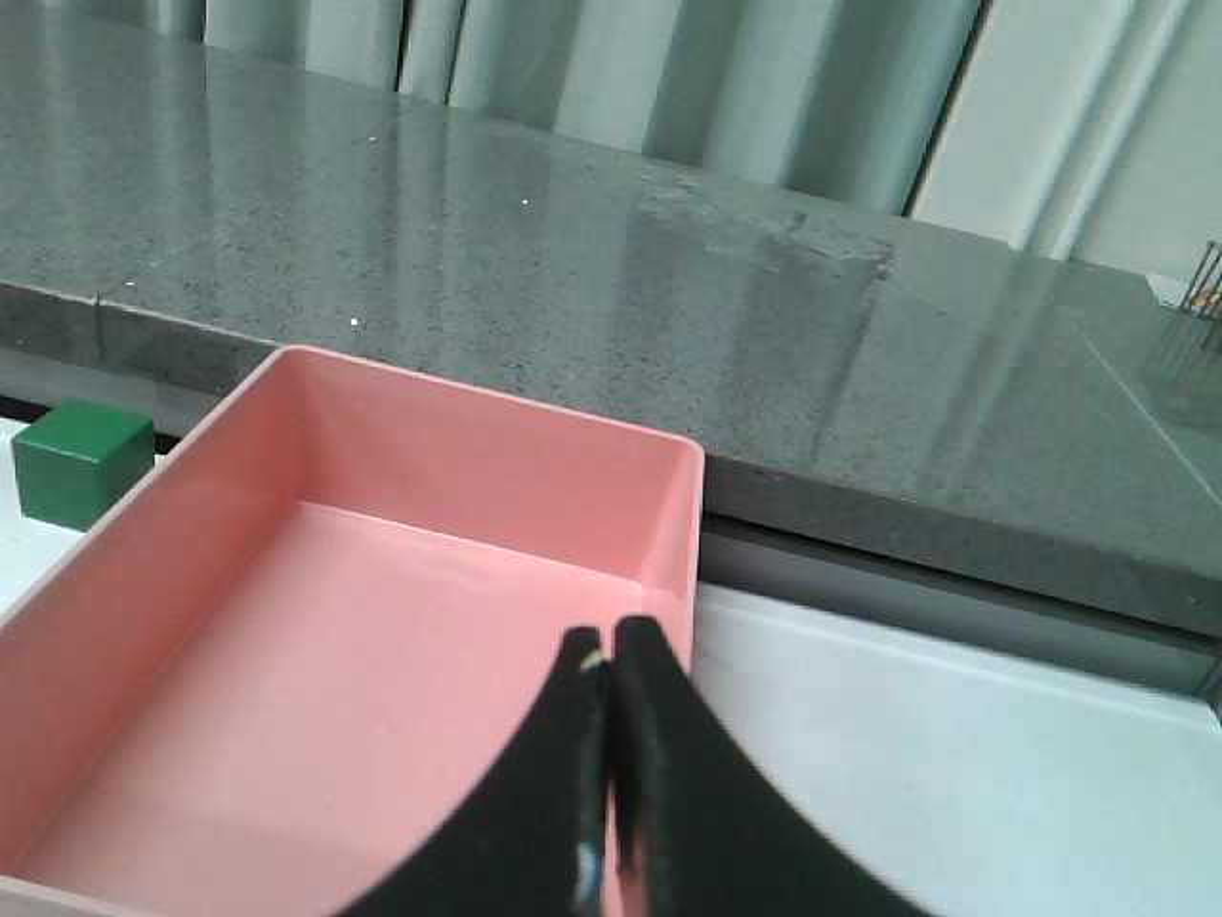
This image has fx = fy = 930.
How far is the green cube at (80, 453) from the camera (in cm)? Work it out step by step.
Actual span ~ 6.7 cm
Endpoints: (64, 524), (93, 403)
Apparent span = sqrt((93 - 64)**2 + (524 - 403)**2) = 124 px
Distance = focal length * actual span / apparent span = 930 * 6.7 / 124 = 50.2 cm
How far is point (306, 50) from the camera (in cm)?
109.9
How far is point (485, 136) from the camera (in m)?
1.036
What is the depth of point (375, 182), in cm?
82.1
